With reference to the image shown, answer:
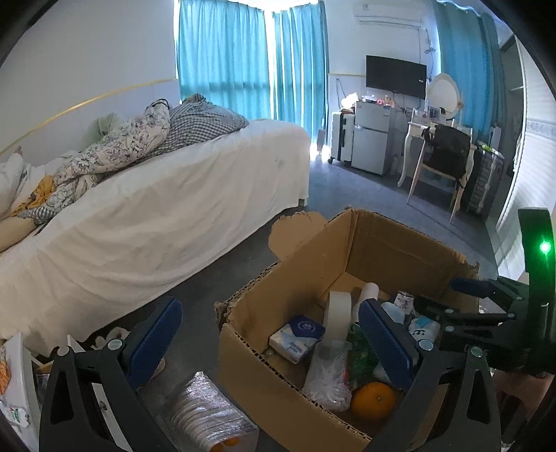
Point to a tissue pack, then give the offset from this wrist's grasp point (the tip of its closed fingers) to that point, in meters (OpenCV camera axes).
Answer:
[296,336], offset (0.038, 0.099, 0.140)

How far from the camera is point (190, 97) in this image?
1.191m

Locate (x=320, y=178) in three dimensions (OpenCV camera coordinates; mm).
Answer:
(511, -590, 2030)

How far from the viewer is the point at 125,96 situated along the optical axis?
1328 mm

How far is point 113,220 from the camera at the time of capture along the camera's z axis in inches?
22.91

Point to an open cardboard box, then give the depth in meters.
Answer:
(400, 243), 0.293 meters

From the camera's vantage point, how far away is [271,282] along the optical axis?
22.8 centimetres

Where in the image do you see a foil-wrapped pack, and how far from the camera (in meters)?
[205, 414], 0.435 meters

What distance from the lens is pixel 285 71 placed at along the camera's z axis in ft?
8.149

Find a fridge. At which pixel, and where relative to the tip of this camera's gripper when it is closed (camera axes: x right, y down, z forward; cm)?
[371,139], offset (109.2, -107.9, 177.3)

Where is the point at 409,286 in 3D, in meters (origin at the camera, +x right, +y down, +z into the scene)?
(0.244, 0.084, 0.305)

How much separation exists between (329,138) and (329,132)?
0.291 ft

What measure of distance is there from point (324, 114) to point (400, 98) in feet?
3.604

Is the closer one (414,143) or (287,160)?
(287,160)

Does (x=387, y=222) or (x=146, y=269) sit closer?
(x=387, y=222)

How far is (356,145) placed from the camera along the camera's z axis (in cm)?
206.3

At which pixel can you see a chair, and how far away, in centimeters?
(441, 163), 115.4 centimeters

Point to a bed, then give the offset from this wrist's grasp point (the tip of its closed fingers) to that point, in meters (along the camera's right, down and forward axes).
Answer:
[156,208], offset (-0.407, -0.143, 0.570)

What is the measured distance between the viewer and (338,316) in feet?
0.811

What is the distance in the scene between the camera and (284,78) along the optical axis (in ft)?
8.395

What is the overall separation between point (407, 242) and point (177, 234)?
0.766m

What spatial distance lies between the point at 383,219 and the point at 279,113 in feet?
10.752

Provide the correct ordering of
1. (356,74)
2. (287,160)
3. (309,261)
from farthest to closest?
(356,74) → (287,160) → (309,261)
